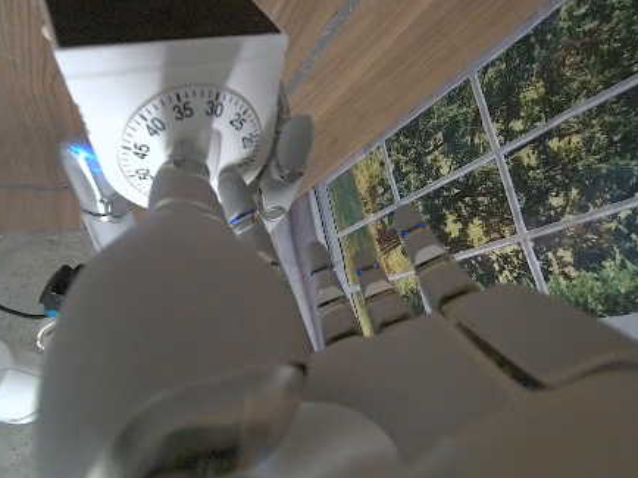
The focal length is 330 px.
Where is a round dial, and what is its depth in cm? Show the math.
Location: (202, 115)
Edges: (120, 155), (255, 117)
Span in pixels = √((255 − 120)² + (155 − 117)²) = 140 px
True span ≈ 6.1 cm
Distance = focal length × true span / span in pixels = 330 × 6.1 / 140 = 14.4 cm
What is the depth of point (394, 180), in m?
0.682
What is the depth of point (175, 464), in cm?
4.8
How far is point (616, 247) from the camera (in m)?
0.429
